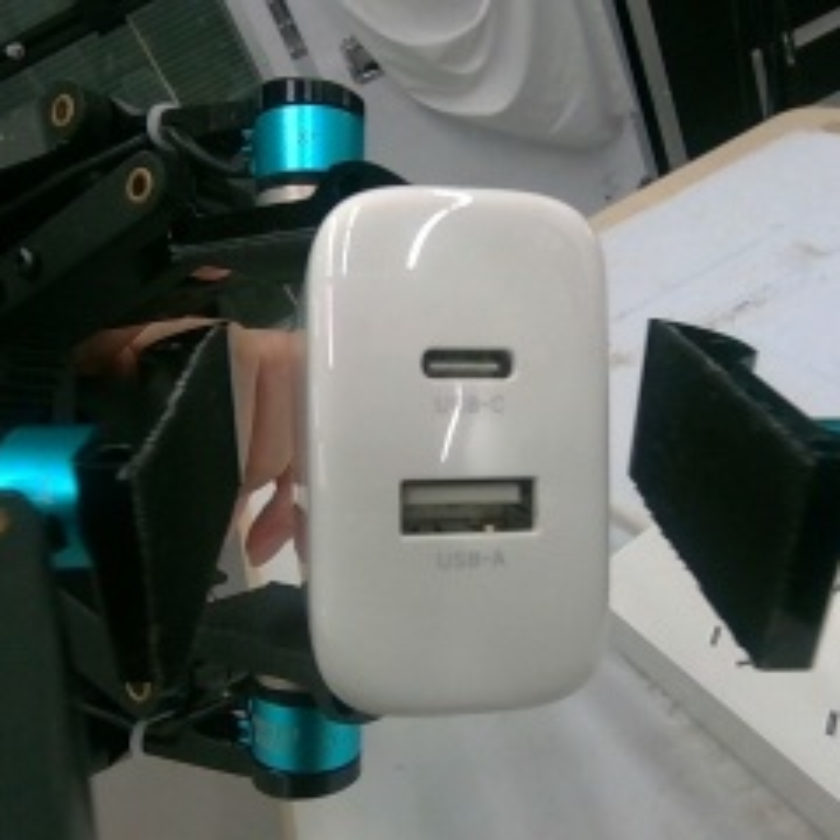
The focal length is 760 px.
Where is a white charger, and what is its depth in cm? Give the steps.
Pixel: (453, 495)
Edges: (453, 190), (453, 712)
Size in the image = 712 − 190 = 522 px
Physical size ≈ 5.3 cm
Distance from the camera = focal length × physical size ÷ size in the image = 760 × 5.3 ÷ 522 = 7.7 cm
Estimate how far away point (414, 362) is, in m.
0.07
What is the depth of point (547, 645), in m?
0.08
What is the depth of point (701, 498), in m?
0.09
